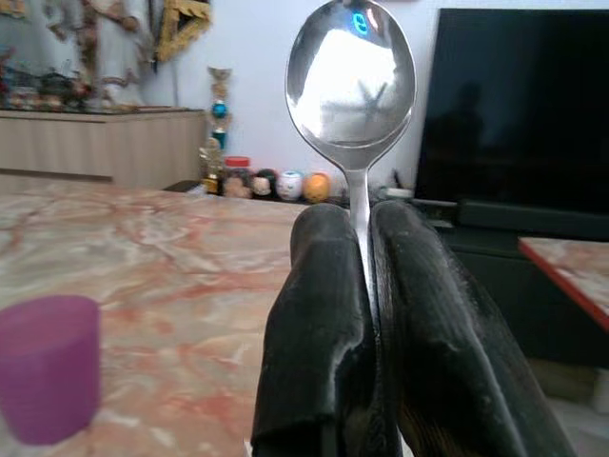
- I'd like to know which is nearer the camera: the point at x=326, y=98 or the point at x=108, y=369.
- the point at x=326, y=98
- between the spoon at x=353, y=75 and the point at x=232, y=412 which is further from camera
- the point at x=232, y=412
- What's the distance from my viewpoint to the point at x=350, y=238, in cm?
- about 7.9 cm
